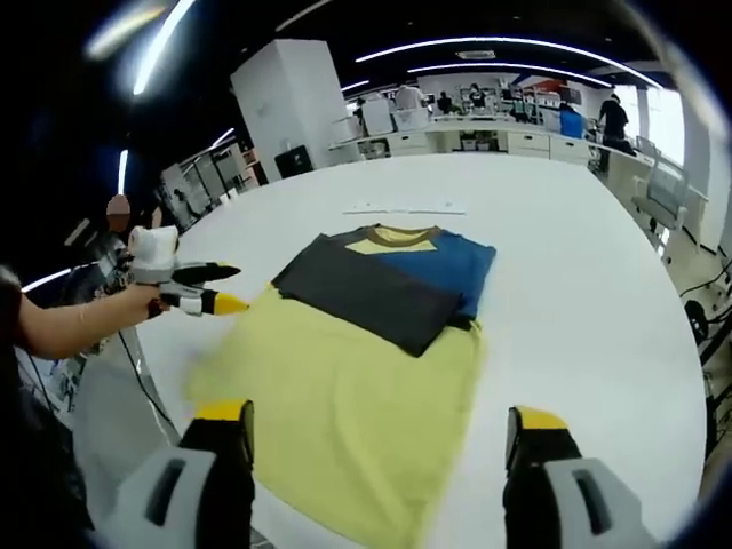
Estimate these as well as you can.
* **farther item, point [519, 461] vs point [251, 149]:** point [251, 149]
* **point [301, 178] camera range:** 116 cm
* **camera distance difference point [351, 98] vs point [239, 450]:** 431 cm
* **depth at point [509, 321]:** 24 cm
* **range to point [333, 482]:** 16 cm
